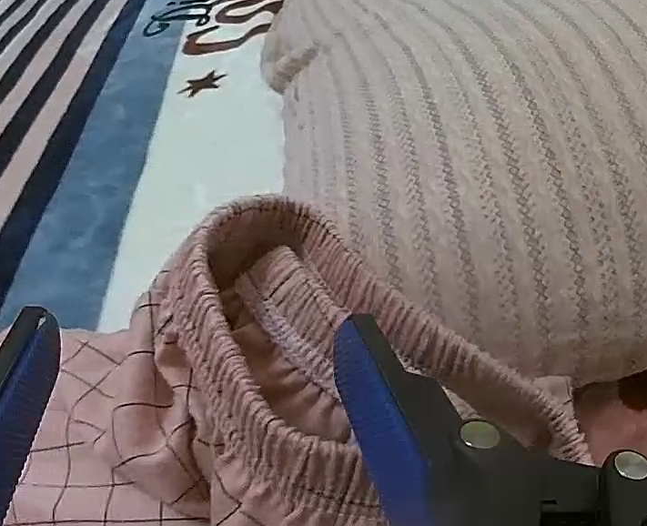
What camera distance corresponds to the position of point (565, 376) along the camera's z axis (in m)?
0.174

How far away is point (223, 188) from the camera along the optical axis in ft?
1.080

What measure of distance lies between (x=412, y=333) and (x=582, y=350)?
0.068m

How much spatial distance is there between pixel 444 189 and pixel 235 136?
0.711 feet

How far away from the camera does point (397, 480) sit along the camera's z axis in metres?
0.084

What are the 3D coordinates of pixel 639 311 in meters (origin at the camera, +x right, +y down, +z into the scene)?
(0.106, 0.020, 0.165)

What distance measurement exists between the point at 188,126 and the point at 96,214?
0.101 m

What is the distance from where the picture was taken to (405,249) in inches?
7.20

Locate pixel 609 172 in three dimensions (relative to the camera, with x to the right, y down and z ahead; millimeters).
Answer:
(97, -25, 168)

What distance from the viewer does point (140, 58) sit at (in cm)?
49.5

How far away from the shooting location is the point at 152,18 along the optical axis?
56.7 centimetres

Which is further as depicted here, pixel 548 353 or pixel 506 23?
pixel 506 23

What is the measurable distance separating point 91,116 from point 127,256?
193 millimetres

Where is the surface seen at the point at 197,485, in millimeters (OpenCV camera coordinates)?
(-32, 63, 145)

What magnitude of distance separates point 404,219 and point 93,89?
396mm

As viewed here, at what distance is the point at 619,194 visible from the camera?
16.6 centimetres

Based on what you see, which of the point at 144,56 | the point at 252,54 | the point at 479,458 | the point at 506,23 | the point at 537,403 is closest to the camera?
the point at 479,458

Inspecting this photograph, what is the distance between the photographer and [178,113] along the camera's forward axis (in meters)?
0.408

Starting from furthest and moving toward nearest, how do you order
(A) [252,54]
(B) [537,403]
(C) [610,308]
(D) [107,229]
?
(A) [252,54]
(D) [107,229]
(C) [610,308]
(B) [537,403]

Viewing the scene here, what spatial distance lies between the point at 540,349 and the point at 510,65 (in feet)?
0.348

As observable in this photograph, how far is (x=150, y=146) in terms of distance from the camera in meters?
0.383

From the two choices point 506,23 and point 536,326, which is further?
point 506,23

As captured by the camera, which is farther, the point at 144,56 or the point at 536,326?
the point at 144,56
